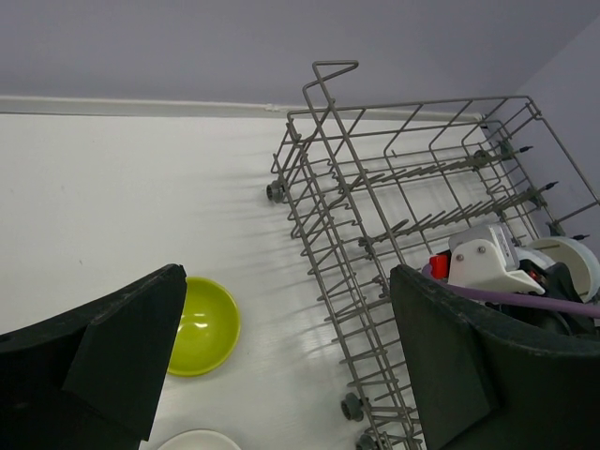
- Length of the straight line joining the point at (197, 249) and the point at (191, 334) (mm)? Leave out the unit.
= 120
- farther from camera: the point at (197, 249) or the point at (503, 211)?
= point at (503, 211)
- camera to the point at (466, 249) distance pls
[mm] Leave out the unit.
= 298
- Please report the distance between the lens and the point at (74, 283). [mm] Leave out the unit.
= 451
